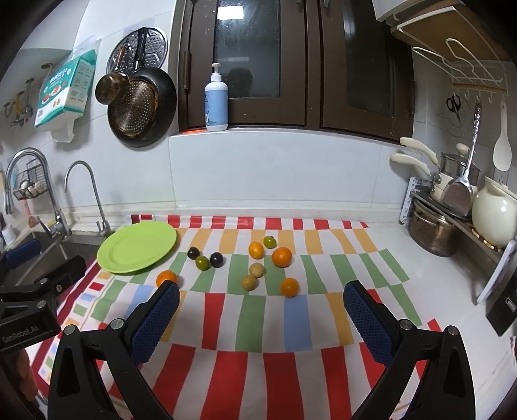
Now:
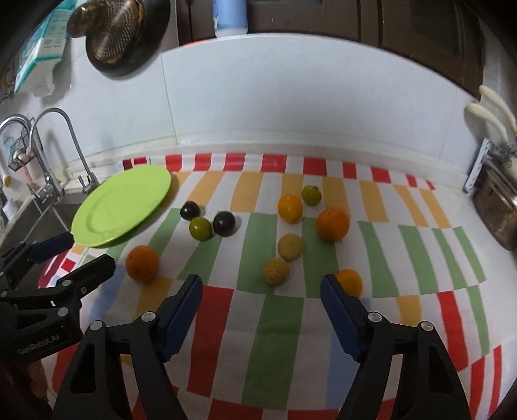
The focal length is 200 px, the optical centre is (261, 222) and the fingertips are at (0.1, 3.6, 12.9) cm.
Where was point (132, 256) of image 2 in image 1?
[162, 276]
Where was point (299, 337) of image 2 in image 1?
[264, 315]
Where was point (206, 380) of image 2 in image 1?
[213, 342]
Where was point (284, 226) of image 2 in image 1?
[252, 260]
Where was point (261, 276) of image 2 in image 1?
[241, 285]
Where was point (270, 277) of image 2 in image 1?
[246, 285]
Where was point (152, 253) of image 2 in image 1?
[174, 274]
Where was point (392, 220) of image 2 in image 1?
[326, 252]
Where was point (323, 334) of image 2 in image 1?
[279, 313]
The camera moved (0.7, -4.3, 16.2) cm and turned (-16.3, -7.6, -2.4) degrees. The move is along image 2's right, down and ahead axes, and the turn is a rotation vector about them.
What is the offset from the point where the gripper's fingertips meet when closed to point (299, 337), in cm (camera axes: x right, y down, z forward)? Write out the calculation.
In image 1: (264, 315)
Lens distortion: noticeable, but triangulation still works here
Without the rotation = (264, 315) rotated by (16.3, 7.6, 2.4) degrees = (287, 253)
Shift in y = 253 - 337 = -84 px
Pixels from centre = 253 - 222 = 31 px
Depth = (focal length * move down - pixels from centre * move ahead) / shift = (200 * (-4.3) - 31 * 16.2) / (-84) = (-860 - 502.2) / (-84) = -1362.2 / (-84) = 16.2 cm
Right of the camera ~ 3.5 cm
Down from the camera ~ 10.8 cm
Offset = (right, down, depth) - fingertips = (3.5, 10.8, 16.2) - (0.1, 3.6, 12.9) = (3.4, 7.2, 3.3) cm
Is that point where the fingertips would close? no
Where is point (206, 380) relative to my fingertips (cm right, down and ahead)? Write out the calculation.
In image 1: (213, 342)
Lens distortion: too large to triangulate
Depth ~ 12.4 cm
Right of the camera ~ -4.6 cm
Down from the camera ~ 13.4 cm
Offset = (right, down, depth) - fingertips = (-4.6, 13.4, 12.4) - (0.1, 3.6, 12.9) = (-4.7, 9.8, -0.5) cm
Is that point where the fingertips would close? no
